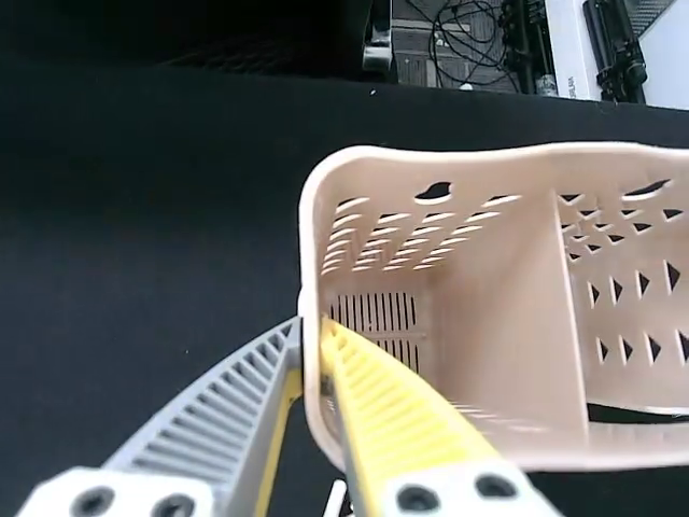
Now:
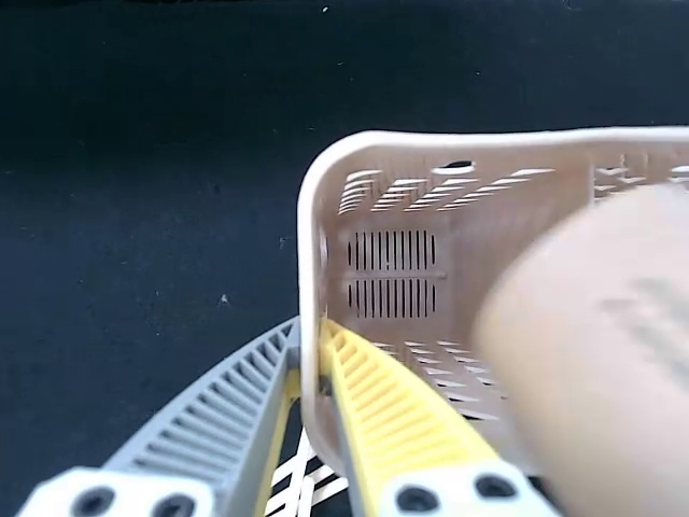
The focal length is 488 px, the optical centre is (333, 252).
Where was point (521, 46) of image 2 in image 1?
hidden
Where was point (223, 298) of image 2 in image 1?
hidden
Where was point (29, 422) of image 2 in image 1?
hidden
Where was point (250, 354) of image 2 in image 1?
on the gripper
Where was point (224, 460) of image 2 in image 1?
on the gripper
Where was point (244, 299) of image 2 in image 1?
hidden
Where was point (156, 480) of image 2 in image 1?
on the gripper
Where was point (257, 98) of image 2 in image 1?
hidden
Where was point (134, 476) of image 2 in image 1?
on the gripper
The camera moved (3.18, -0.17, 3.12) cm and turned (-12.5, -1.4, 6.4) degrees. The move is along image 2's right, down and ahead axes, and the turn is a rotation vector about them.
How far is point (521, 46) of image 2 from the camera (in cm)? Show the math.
Match in image 1: hidden, so can't triangulate
Estimated depth ≈ 32.2 cm
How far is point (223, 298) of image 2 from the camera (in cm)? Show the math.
Match in image 1: hidden, so can't triangulate
Estimated depth ≈ 30.8 cm
